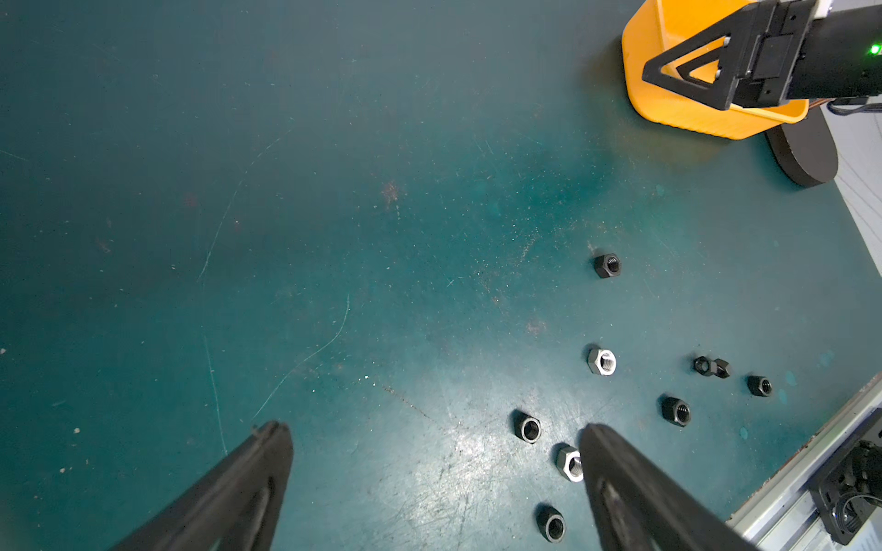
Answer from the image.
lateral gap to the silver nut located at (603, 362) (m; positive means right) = 0.17
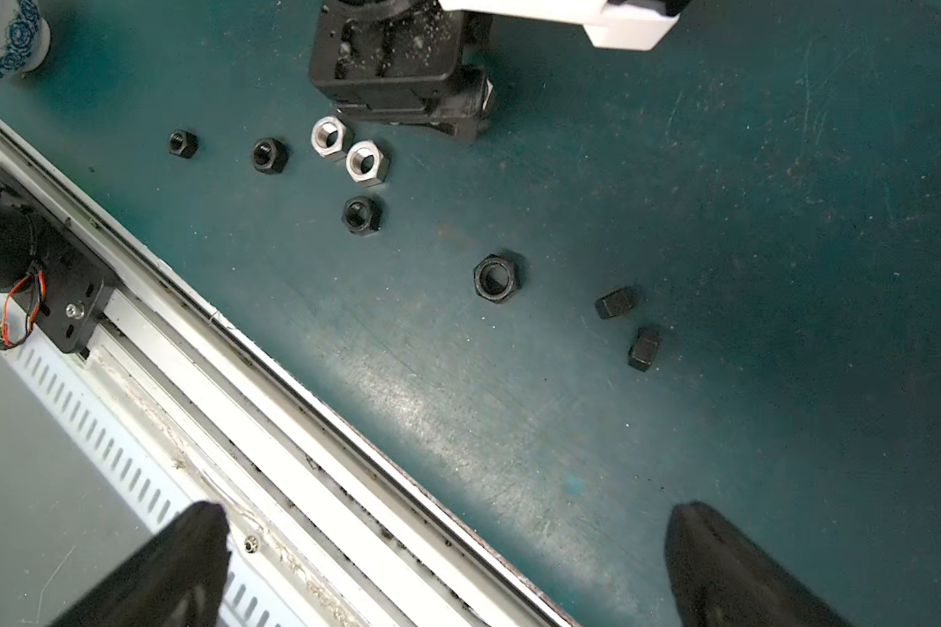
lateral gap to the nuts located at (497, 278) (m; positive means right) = 0.03
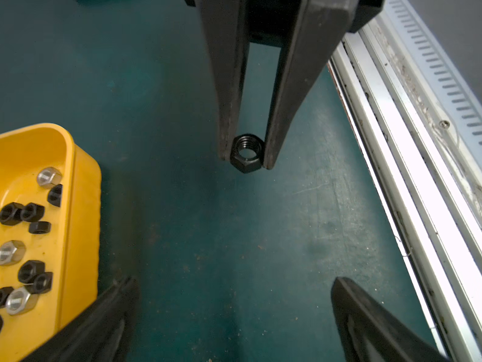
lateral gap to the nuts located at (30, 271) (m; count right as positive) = -0.23
